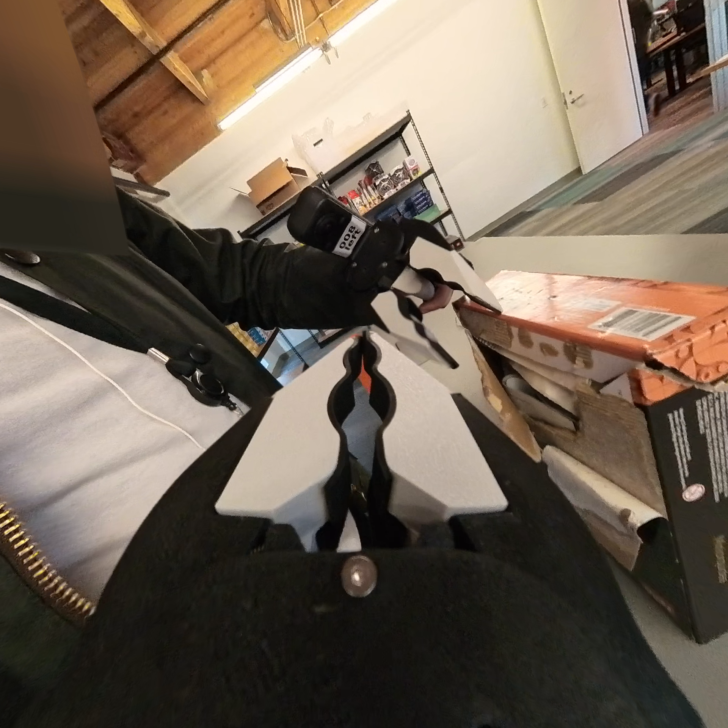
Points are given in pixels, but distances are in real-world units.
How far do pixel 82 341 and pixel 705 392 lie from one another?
0.379m

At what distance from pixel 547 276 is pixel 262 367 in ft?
1.012

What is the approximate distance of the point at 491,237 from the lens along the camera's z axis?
5.099ft

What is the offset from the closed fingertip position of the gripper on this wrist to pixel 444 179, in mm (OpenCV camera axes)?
(1128, -2566, 4117)

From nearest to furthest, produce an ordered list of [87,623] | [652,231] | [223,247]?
[87,623]
[223,247]
[652,231]

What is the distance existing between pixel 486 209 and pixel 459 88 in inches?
58.73

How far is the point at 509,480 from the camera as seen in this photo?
7.0 cm

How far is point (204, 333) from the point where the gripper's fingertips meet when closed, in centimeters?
24.0

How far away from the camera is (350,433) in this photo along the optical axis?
2.169 metres

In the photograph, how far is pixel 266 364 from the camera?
4.258 m

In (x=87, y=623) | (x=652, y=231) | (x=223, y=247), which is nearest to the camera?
(x=87, y=623)

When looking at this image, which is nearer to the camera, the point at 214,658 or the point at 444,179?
the point at 214,658

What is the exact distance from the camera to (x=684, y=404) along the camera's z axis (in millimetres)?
143

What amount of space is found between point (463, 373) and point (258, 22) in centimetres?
494.2

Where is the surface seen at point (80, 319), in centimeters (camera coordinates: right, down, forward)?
(-21.6, -3.4, 23.4)

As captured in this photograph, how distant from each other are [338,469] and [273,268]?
1.350 feet

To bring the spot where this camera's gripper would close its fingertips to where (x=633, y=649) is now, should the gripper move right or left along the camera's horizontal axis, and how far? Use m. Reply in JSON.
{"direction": "right", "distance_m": 0.042}

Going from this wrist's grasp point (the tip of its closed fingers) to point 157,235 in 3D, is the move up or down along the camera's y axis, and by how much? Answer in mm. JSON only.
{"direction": "up", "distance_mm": 147}

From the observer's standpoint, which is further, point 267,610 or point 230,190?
point 230,190

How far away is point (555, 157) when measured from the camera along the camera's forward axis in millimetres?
4309

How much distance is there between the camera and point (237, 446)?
0.258 feet

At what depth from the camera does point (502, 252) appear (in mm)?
1275

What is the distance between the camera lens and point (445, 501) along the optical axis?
65mm

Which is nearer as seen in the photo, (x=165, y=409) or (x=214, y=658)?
(x=214, y=658)

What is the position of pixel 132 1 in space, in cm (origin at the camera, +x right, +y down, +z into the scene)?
(-189.8, -296.9, 250.0)

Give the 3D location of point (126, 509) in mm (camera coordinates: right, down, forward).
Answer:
(-151, 93, 194)

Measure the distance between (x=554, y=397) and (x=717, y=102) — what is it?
18.604 feet
